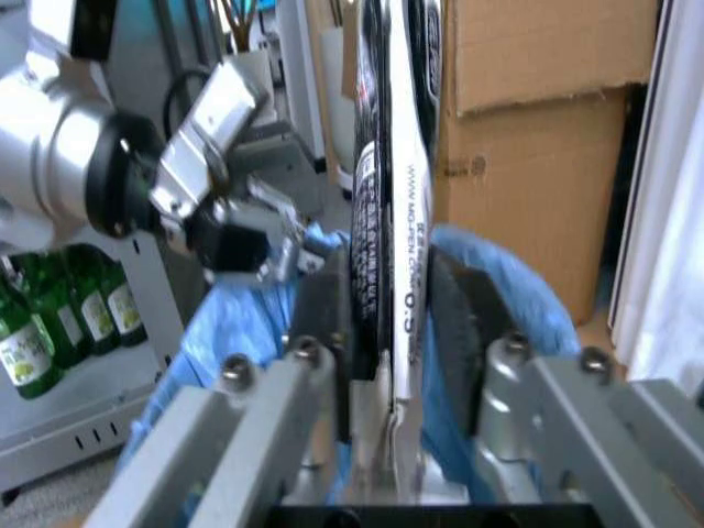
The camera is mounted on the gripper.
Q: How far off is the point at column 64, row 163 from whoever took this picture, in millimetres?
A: approximately 216 mm
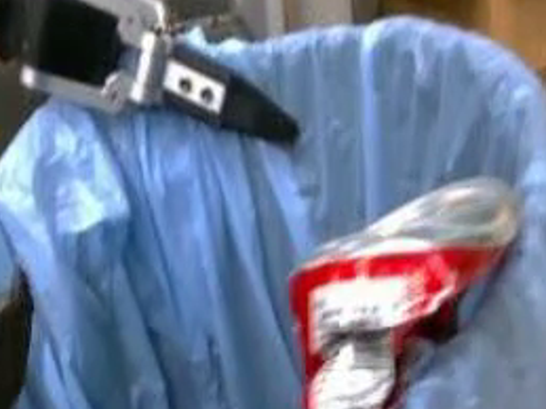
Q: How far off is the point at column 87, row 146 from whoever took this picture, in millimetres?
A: approximately 297 mm
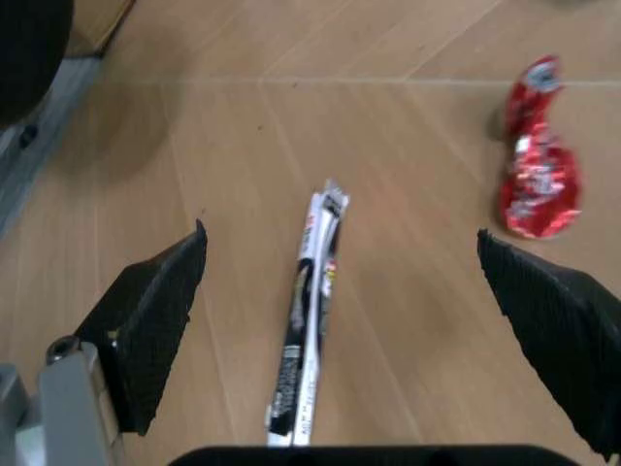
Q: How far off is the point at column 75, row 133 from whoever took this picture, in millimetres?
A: approximately 592 mm
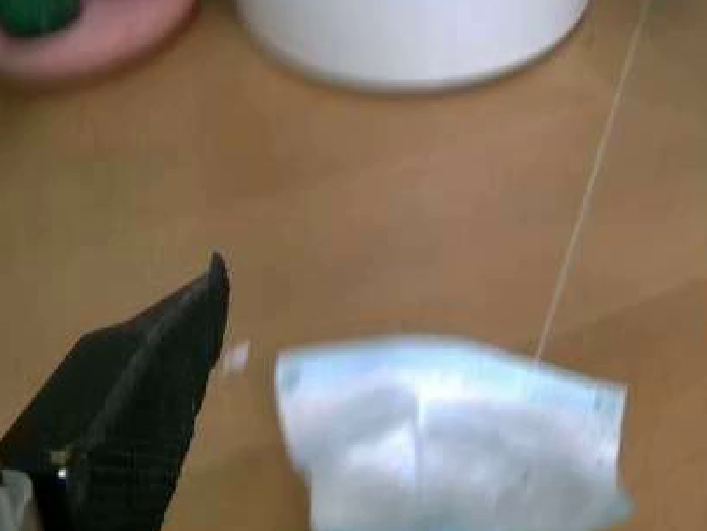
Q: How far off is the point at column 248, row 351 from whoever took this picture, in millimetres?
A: approximately 333 mm
